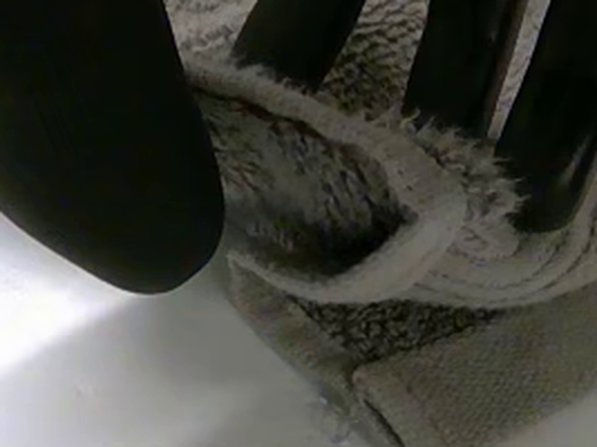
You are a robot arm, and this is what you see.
Query: Which sits in front relative to the camera, the surface at (x=595, y=65) or the surface at (x=591, y=320)?
(A) the surface at (x=591, y=320) (B) the surface at (x=595, y=65)
Result: B
Query: If I'm looking through this camera, how far away is the surface at (x=204, y=445)?
(A) 11.9 centimetres (B) 7.8 centimetres (C) 18.1 centimetres
Result: A
Query: From the camera, how far is the surface at (x=213, y=405)?
(A) 12.4 centimetres (B) 30.5 centimetres (C) 19.4 centimetres (D) 47.9 centimetres
Result: A
Query: How far do you reckon the surface at (x=595, y=65) is from the surface at (x=204, y=445)?
(A) 3.7 centimetres (B) 17.7 centimetres (C) 8.1 centimetres (D) 38.8 centimetres
Result: C
